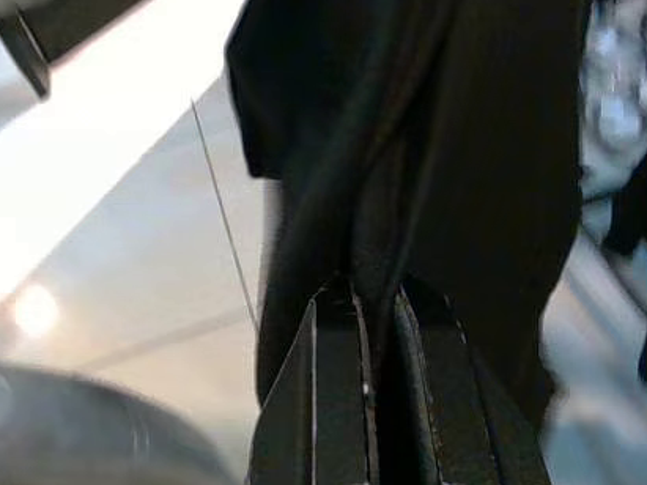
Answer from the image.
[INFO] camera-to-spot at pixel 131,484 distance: 17.6 inches
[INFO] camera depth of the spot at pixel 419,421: 2.9 inches
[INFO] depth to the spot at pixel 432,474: 2.7 inches
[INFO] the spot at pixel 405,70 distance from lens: 4.2 inches
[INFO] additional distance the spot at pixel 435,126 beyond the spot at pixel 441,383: 1.2 inches
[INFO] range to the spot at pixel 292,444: 2.8 inches
